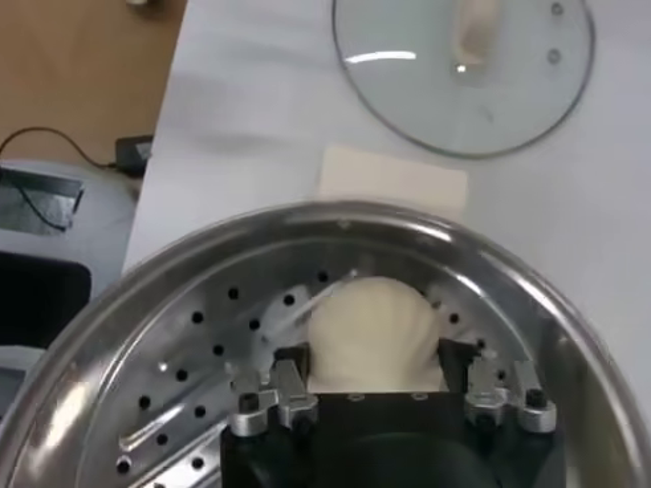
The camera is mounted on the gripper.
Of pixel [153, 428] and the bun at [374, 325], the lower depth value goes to the bun at [374, 325].
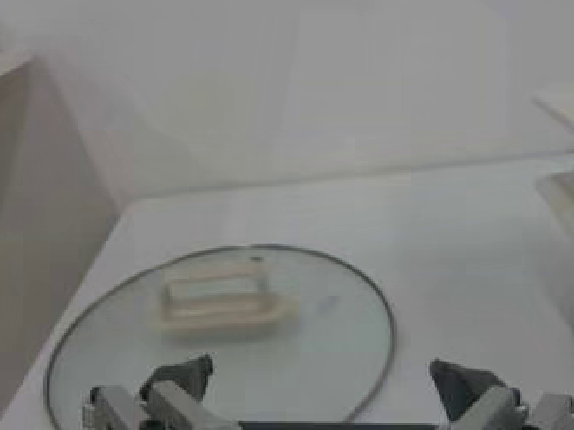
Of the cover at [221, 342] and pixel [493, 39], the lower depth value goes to the cover at [221, 342].
